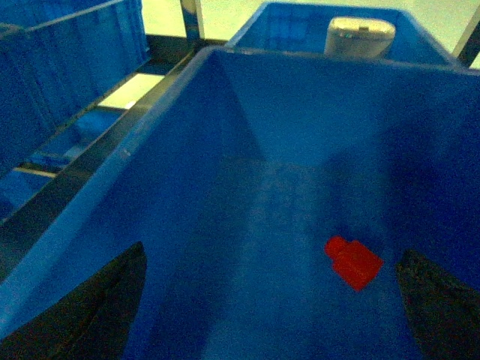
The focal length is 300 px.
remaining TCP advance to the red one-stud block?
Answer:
151 mm
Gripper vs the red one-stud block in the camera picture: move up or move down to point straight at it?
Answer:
Down
